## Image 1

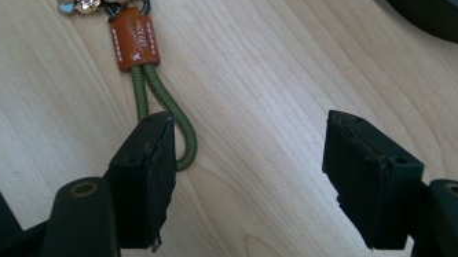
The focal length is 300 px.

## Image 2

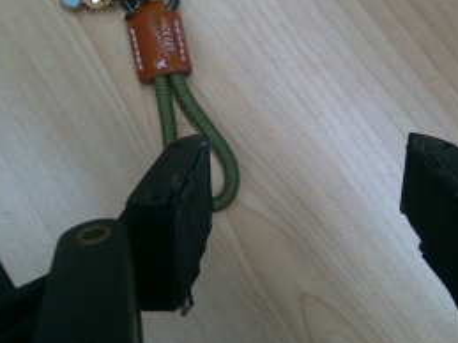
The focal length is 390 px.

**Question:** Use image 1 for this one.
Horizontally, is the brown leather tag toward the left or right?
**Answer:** Left

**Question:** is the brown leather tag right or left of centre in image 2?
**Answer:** Left

